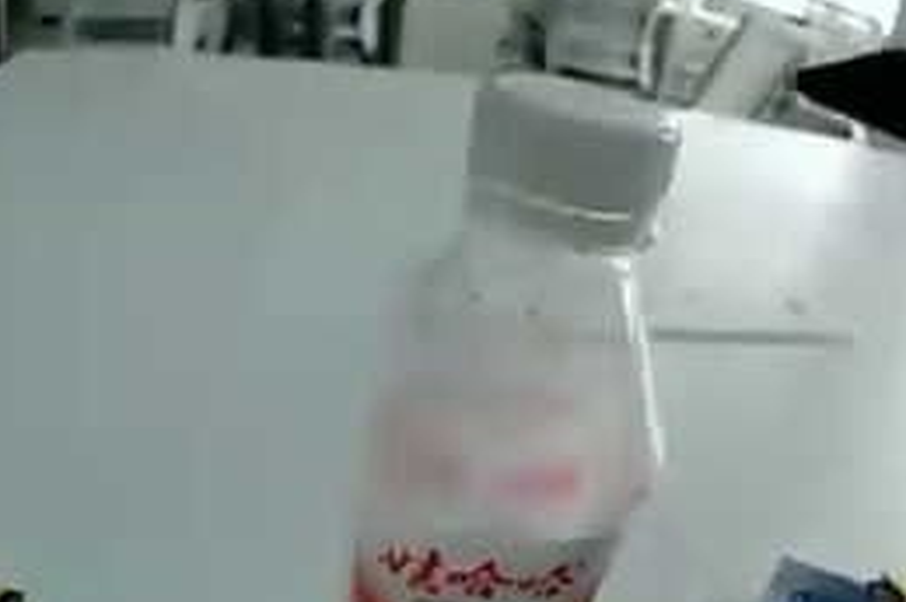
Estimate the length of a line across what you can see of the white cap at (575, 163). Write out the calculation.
True size ≈ 3.0 cm
Edge pixels: (470, 137), (667, 186)
Size in the image = √((667 − 470)² + (186 − 137)²) = 203 px
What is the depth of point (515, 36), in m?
3.151
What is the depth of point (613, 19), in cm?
306.5
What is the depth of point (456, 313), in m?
0.114
